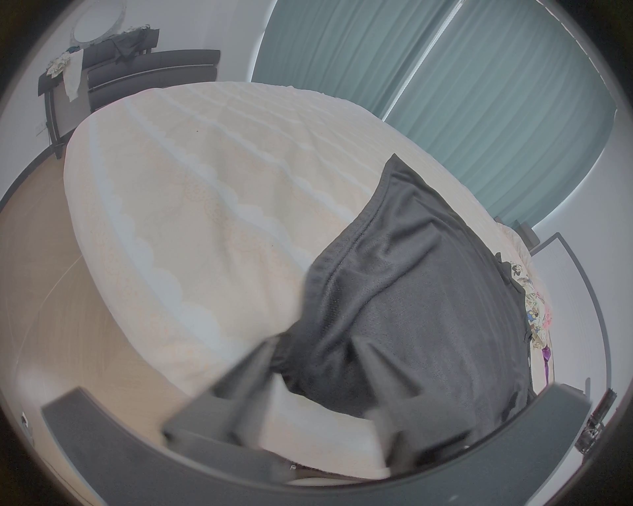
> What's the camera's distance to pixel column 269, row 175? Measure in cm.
Around 15.8 centimetres
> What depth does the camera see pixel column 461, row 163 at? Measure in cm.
Around 109.3 centimetres
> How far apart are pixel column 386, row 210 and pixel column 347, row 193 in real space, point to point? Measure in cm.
Around 5.4 centimetres
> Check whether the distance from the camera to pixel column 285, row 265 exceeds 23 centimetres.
No
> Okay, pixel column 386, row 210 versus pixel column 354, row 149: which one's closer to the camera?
Pixel column 386, row 210
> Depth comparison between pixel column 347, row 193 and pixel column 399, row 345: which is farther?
Pixel column 347, row 193
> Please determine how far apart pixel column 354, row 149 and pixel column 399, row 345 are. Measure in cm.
Around 33.3 centimetres
